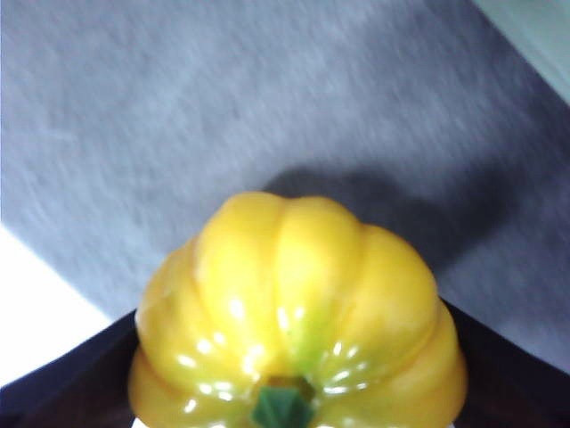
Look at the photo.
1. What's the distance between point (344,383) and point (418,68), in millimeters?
It comes to 85 millimeters.
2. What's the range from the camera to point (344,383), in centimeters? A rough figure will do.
Looks like 7 centimeters.
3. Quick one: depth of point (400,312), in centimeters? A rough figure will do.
The depth is 8 centimeters.
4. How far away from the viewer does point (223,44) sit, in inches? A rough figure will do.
I'd estimate 5 inches.
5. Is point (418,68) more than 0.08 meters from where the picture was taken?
yes
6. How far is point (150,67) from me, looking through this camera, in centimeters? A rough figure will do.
Approximately 12 centimeters.
